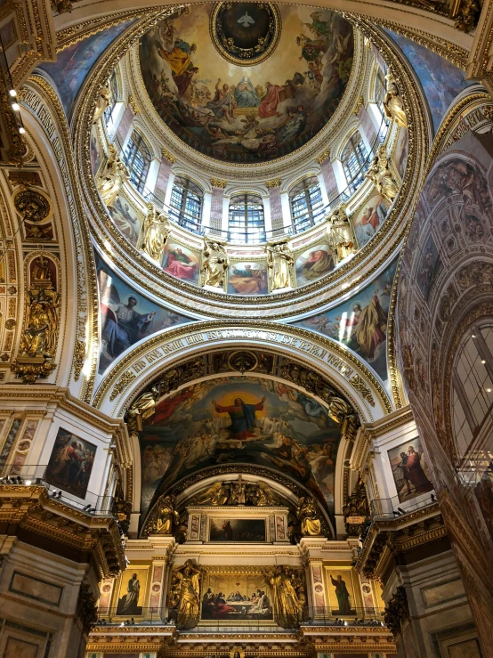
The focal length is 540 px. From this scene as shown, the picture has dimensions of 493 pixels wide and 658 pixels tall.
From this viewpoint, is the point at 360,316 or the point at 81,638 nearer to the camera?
the point at 81,638

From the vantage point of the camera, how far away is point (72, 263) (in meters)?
15.0

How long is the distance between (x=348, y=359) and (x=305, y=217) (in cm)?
756

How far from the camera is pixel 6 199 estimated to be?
1370cm

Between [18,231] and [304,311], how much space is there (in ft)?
30.5

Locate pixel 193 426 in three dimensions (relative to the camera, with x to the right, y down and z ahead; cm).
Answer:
(-195, 357, 1975)

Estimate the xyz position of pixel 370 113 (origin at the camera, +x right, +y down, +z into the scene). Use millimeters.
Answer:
(4757, -8251, 20547)

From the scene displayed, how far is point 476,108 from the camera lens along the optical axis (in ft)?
34.0

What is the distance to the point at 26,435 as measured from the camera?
1283cm

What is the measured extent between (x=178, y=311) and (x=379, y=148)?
8723 millimetres

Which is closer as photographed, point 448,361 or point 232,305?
point 448,361

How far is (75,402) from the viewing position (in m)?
13.9

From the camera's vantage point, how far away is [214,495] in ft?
69.6

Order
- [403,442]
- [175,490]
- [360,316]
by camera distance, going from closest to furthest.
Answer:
[403,442] < [360,316] < [175,490]

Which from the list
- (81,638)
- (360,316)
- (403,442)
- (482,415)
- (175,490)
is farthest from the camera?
(175,490)

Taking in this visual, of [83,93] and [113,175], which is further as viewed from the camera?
[113,175]

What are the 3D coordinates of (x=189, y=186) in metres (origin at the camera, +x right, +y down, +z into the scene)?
(-2.51, -6.32, 23.81)

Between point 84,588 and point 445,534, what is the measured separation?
7.93 m

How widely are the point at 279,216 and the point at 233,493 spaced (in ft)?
38.1

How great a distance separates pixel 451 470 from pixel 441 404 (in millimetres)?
1310

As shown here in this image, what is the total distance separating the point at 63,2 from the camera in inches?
301

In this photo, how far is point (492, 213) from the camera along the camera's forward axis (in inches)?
344

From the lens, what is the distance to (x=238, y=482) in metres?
21.5
